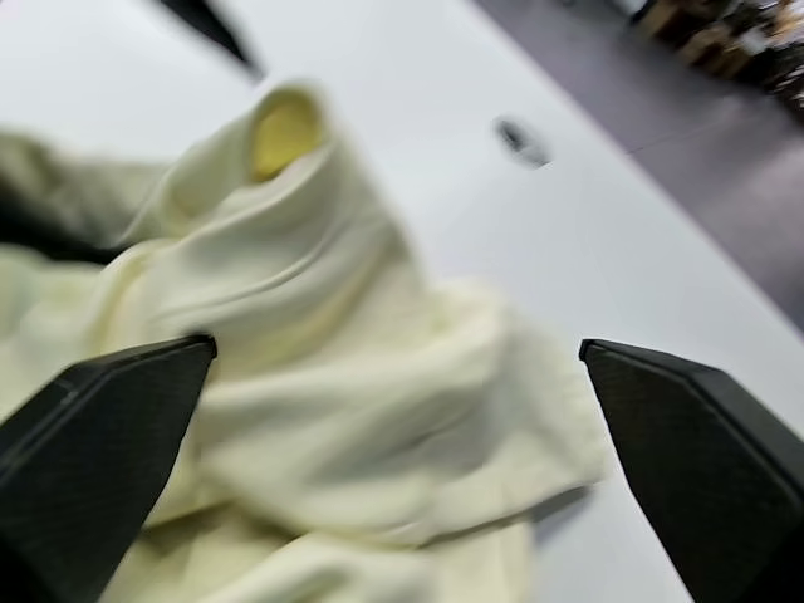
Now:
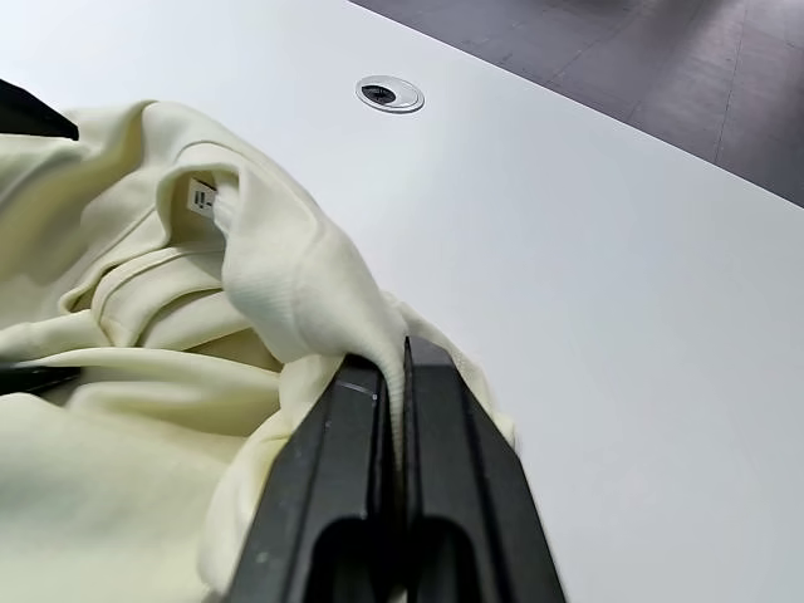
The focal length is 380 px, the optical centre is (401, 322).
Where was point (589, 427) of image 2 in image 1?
[637, 548]
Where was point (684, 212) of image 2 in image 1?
[750, 357]
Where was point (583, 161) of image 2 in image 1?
[676, 273]
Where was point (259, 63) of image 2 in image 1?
[413, 62]
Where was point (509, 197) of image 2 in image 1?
[607, 286]
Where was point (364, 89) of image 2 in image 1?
[502, 128]
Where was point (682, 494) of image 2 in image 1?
out of view
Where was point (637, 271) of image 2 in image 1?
hidden
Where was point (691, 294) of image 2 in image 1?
hidden
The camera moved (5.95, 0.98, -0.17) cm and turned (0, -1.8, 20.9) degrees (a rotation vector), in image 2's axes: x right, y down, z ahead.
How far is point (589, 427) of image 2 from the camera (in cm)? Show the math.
Same point in image 1: (637, 548)
Lens distortion: small
Corrected for the turn = (637, 548) rotated by (0, 1.8, -20.9) degrees = (721, 450)
Shift in x = 721 - 589 = 132 px
Pixels from centre = 721 - 401 = 320 px
Depth = (focal length * move right - pixels from centre * move ahead) / shift = (380 * 5.95 - 320 * (-0.17)) / 132 = (2261 - (-54.4)) / 132 = 2315.4 / 132 = 17.5 cm
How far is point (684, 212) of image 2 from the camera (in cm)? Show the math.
Same point in image 1: (750, 357)
Lens distortion: small
Corrected for the turn = (750, 357) rotated by (0, 1.8, -20.9) degrees = (762, 225)
Shift in x = 762 - 684 = 78 px
Pixels from centre = 762 - 401 = 361 px
Depth = (focal length * move right - pixels from centre * move ahead) / shift = (380 * 5.95 - 361 * (-0.17)) / 78 = (2261 - (-61.37)) / 78 = 2322.37 / 78 = 29.8 cm
